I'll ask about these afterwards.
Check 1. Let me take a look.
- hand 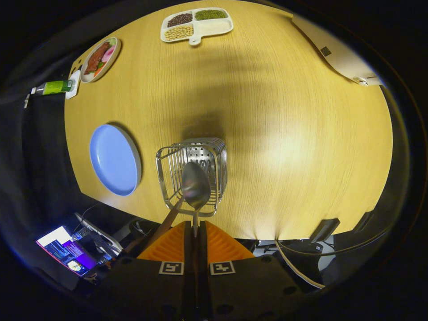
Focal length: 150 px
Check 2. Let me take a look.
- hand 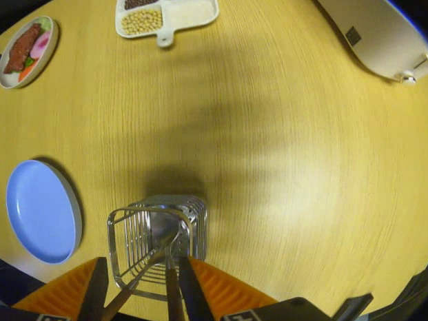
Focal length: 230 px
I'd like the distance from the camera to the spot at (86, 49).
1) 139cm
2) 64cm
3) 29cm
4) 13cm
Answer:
3) 29cm
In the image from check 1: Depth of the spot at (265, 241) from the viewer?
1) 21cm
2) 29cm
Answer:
2) 29cm
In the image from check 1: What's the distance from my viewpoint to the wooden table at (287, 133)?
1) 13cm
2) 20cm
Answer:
2) 20cm
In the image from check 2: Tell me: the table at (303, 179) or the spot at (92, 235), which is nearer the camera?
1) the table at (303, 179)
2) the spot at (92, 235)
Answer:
1) the table at (303, 179)
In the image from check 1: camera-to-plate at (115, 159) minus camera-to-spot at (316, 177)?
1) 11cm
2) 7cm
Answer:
1) 11cm
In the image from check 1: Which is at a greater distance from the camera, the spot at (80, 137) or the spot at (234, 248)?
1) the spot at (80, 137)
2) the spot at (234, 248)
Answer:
1) the spot at (80, 137)
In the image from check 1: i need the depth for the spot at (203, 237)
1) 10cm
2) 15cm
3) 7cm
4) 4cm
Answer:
1) 10cm
